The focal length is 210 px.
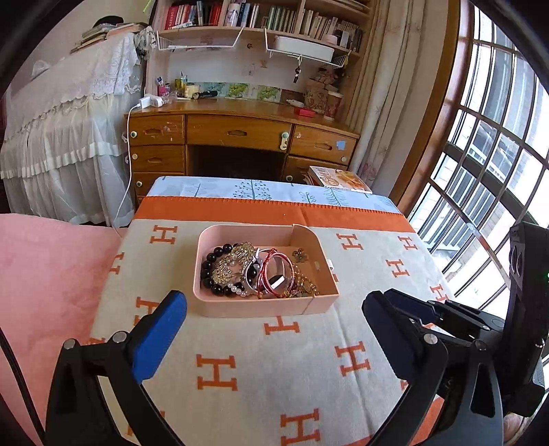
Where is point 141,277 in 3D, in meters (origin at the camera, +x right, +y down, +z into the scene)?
(-0.196, 0.066, 0.265)

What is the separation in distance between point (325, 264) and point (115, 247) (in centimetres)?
50.0

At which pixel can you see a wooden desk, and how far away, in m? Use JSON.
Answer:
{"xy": [236, 130], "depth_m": 0.878}

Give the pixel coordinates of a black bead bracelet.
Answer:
(207, 271)

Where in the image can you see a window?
(497, 154)

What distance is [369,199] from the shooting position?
21.74 inches

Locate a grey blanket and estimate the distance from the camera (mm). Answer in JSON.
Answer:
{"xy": [240, 360], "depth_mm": 215}

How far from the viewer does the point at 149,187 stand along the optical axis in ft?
3.369

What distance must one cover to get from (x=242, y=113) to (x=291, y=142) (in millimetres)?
267

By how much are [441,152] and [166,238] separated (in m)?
1.039

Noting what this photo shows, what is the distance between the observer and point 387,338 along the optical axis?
0.078m

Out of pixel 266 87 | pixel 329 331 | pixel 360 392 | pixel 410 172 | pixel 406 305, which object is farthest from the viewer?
pixel 266 87

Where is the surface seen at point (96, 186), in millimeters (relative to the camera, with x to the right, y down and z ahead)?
(-986, -262, 846)

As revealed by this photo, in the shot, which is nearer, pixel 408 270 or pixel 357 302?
pixel 357 302

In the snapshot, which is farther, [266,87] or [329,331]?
[266,87]

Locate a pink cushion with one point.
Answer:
(51, 268)

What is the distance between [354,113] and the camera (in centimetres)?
94.5

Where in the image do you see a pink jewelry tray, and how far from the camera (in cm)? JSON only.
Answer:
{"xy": [220, 307], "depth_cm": 22.9}

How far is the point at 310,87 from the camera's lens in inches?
43.35

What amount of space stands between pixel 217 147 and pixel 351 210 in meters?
0.836

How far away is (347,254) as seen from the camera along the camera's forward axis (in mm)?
375

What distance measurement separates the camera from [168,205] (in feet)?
1.275

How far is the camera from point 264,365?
21.5 cm
